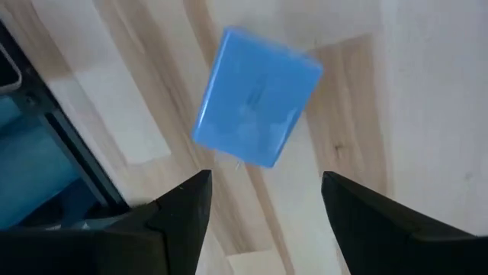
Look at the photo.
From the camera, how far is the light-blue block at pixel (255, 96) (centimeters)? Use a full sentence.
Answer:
The camera is separated from the light-blue block at pixel (255, 96) by 10.6 cm.
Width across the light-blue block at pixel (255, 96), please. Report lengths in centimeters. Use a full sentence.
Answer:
The light-blue block at pixel (255, 96) measures 4.2 cm across.
